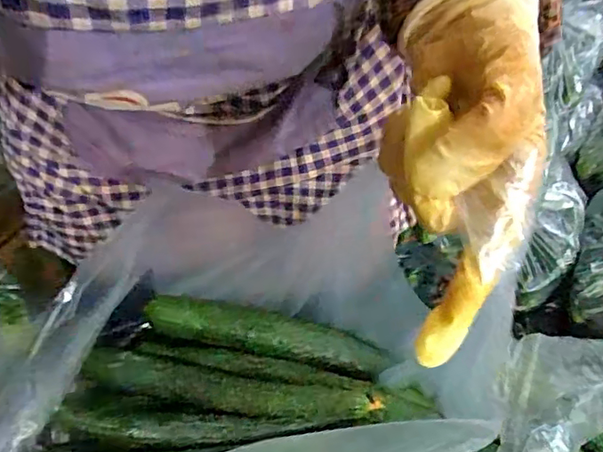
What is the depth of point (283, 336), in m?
0.523
